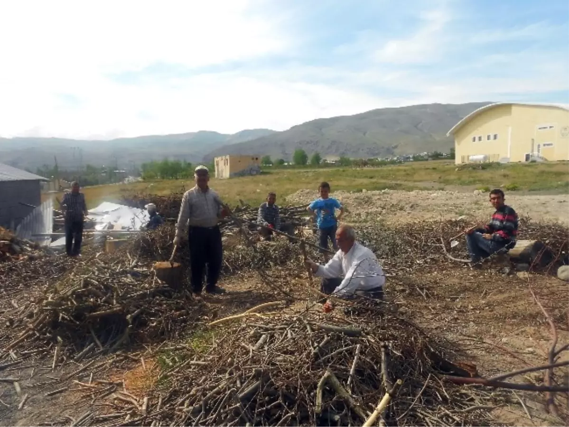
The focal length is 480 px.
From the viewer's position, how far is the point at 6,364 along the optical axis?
465 centimetres

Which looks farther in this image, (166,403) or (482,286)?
(482,286)

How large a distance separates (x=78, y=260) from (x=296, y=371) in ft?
20.5

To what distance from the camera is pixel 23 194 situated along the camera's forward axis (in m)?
13.4

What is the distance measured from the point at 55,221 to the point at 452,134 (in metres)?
45.0

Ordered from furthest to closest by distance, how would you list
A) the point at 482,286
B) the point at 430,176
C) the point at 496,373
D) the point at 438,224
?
the point at 430,176 > the point at 438,224 > the point at 482,286 > the point at 496,373

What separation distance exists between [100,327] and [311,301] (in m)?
2.35

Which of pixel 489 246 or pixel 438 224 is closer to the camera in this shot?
pixel 489 246

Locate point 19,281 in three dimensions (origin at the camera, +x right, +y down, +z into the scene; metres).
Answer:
(-4.13, 1.06, 7.42)

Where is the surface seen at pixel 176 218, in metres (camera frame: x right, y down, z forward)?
(-2.44, 0.11, 10.72)

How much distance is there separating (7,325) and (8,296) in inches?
61.3

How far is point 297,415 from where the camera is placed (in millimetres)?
3094

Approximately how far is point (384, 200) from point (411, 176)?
14862 millimetres

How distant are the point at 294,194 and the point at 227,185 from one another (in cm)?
1256

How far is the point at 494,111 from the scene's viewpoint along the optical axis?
4402 centimetres

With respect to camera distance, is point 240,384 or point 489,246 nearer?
point 240,384

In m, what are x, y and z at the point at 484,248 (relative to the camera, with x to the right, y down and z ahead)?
(3.06, 0.54, 7.28)

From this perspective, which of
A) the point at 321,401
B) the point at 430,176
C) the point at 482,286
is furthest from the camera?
the point at 430,176

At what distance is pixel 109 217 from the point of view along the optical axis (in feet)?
38.6

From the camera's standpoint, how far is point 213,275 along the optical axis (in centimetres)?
643

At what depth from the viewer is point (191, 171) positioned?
151ft

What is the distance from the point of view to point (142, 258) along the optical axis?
305 inches

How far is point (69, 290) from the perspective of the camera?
529cm
